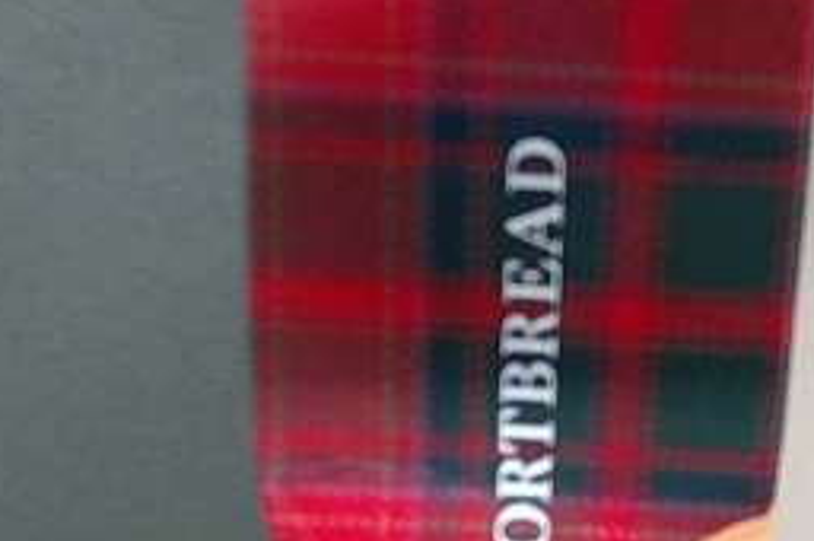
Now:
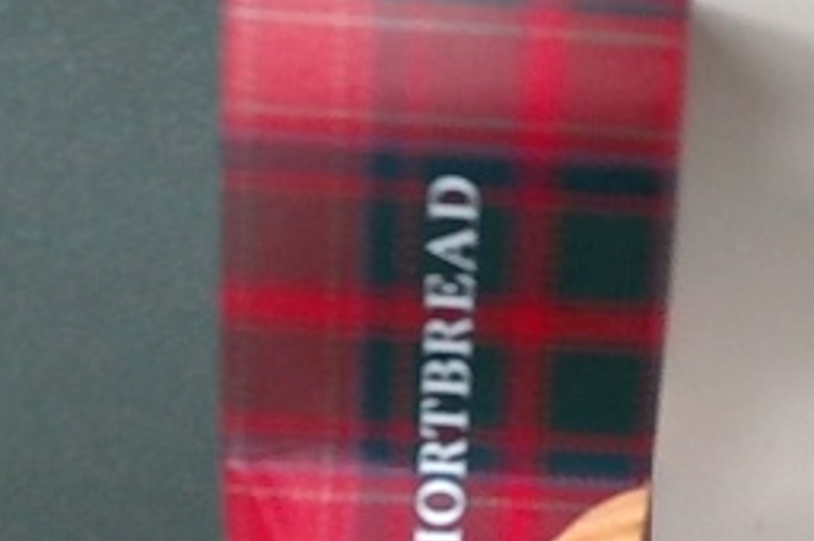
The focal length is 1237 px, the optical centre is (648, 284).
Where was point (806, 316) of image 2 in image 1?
hidden
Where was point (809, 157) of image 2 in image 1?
hidden
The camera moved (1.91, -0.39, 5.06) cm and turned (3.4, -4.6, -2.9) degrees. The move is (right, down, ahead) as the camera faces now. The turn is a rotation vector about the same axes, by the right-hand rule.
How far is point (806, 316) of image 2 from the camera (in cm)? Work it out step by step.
Match in image 1: hidden, so can't triangulate
Depth ≈ 22.0 cm
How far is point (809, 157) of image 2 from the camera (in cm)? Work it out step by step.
Match in image 1: hidden, so can't triangulate
Depth ≈ 21.6 cm
